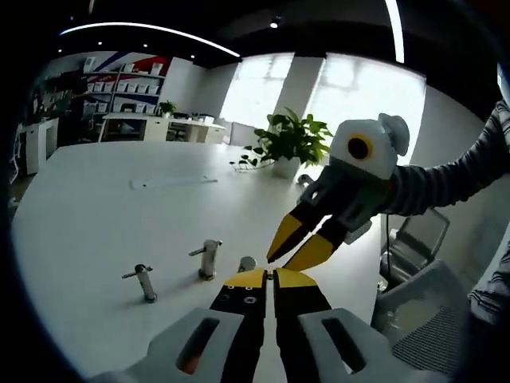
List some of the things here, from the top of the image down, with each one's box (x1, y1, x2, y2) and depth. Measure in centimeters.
green potted plant: [159, 100, 176, 118], 242.8 cm
green potted plant: [230, 108, 332, 179], 78.2 cm
white desk: [99, 113, 169, 142], 212.2 cm
white desk: [169, 118, 226, 144], 316.4 cm
gray mesh chair: [229, 122, 258, 147], 172.4 cm
gray mesh chair: [166, 123, 190, 141], 357.2 cm
white plastic strip: [130, 176, 218, 190], 43.4 cm

